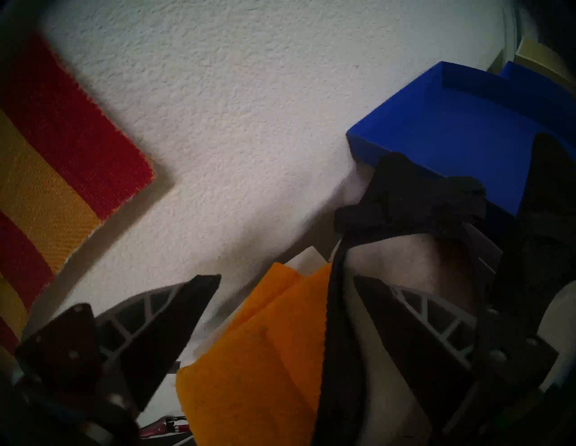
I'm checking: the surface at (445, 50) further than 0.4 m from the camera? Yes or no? no
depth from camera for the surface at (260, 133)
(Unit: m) Maybe 0.167 m.
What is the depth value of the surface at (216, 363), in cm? 13.9 cm from the camera.
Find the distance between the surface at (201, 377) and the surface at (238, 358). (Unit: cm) It comes to 3.0 cm.
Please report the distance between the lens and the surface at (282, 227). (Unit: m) Its depth is about 0.247 m.
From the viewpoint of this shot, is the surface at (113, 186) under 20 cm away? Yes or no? yes
